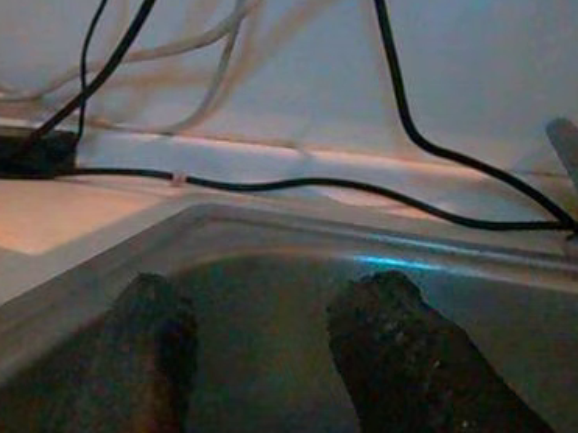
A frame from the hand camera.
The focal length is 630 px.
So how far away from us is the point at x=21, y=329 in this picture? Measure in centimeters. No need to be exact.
24 centimeters
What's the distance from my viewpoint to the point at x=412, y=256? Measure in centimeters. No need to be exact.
38 centimeters
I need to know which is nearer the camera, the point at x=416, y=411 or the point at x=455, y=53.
the point at x=416, y=411
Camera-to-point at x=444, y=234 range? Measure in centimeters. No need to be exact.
41 centimeters
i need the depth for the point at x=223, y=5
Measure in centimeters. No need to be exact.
46 centimeters
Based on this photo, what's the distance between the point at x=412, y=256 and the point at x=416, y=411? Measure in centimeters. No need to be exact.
31 centimeters
